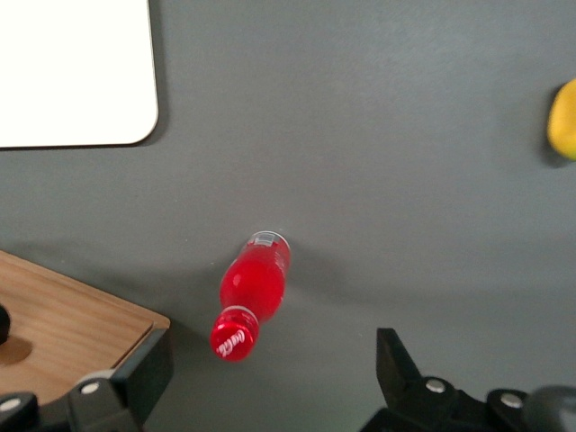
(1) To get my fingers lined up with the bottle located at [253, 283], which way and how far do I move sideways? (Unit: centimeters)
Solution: left: 2.0 centimeters
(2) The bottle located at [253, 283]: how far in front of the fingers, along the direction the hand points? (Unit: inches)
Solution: 4.2 inches
